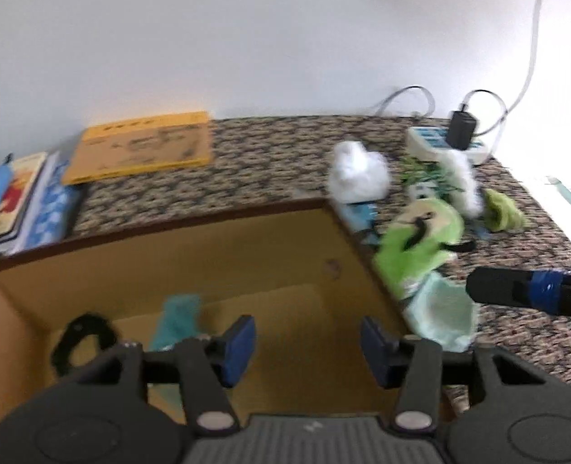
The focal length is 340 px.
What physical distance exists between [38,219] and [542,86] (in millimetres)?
1225

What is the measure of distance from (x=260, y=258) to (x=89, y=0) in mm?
552

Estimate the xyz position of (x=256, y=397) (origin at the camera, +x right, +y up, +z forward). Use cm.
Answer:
(-2.7, -13.9, 25.9)

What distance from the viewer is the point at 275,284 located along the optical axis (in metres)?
0.338

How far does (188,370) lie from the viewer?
80 millimetres

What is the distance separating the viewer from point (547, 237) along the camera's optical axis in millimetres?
436

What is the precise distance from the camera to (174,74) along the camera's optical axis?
21.95 inches

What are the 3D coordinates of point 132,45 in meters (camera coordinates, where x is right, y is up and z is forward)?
(-0.283, 0.335, 0.497)

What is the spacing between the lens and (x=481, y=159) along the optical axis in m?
0.569

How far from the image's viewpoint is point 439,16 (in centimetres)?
55.4

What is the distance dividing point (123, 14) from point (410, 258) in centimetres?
59.8

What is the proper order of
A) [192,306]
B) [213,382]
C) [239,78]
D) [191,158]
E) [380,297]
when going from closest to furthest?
[213,382], [380,297], [192,306], [191,158], [239,78]

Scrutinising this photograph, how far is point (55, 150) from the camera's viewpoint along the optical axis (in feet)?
1.895

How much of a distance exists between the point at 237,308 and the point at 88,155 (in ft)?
1.340

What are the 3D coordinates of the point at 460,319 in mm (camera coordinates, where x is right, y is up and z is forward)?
(177, -90, 303)

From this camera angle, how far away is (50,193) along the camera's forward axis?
1.513ft

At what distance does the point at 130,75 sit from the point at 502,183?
73.4cm

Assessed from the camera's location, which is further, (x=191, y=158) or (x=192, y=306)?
(x=191, y=158)

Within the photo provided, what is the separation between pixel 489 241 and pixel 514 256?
46mm

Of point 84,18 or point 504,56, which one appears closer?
point 84,18

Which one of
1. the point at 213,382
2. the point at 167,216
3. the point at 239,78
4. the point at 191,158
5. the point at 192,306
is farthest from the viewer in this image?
the point at 239,78

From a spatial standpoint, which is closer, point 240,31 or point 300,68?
point 240,31

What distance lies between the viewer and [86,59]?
0.485 meters
